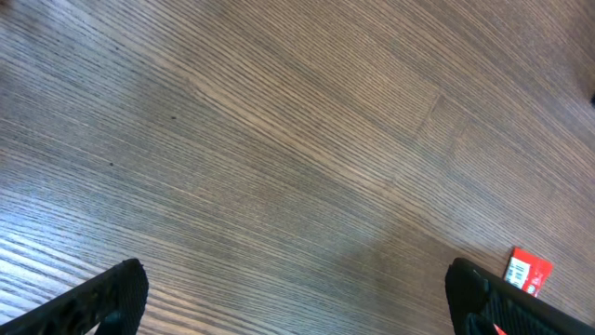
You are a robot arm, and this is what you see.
[request] whats the distance to the barcode at x=517, y=274 from the gripper fingers
Tell me briefly.
[reply] Roughly 30.4 cm.
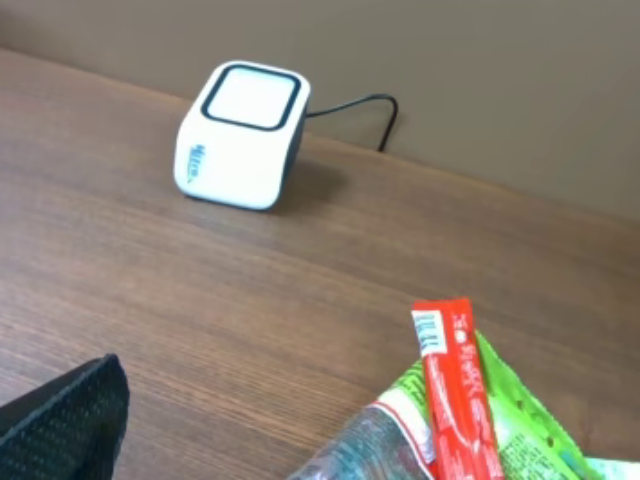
[request] whats the distance to the green packet at x=372, y=464 from the gripper fingers
Tell me briefly.
[reply] Roughly 19.6 cm.
